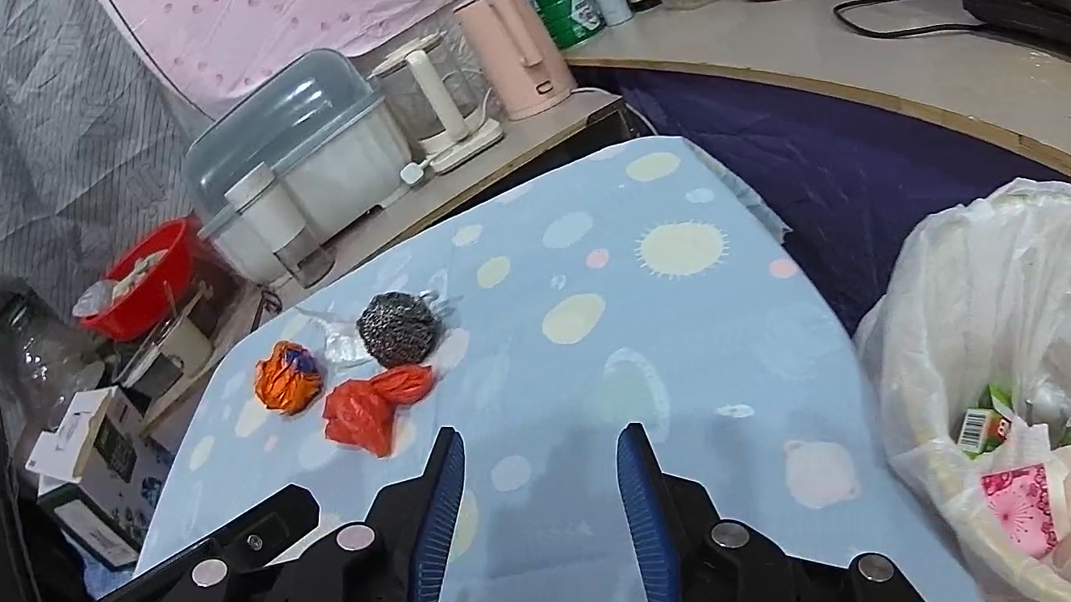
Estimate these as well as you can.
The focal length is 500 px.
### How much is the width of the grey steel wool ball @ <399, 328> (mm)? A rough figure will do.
59 mm

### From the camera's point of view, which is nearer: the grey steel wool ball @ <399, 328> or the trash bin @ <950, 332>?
The trash bin

